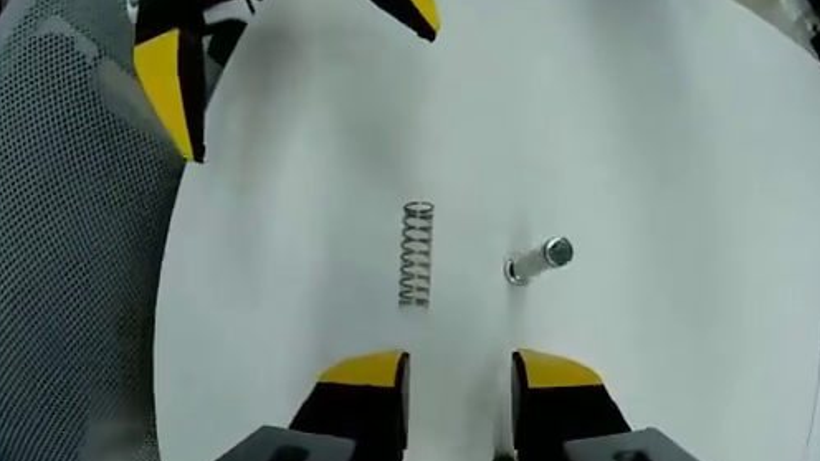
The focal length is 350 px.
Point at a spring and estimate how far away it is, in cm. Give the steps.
Location: (419, 215)
Edges: (414, 304), (418, 202)
Size in pixels = √((418 - 414)² + (304 - 202)²) = 102 px
True size ≈ 5.3 cm
Depth = focal length × true size / size in pixels = 350 × 5.3 / 102 = 18.2 cm
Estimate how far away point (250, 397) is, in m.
0.142
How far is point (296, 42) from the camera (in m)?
0.215
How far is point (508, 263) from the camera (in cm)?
17.9
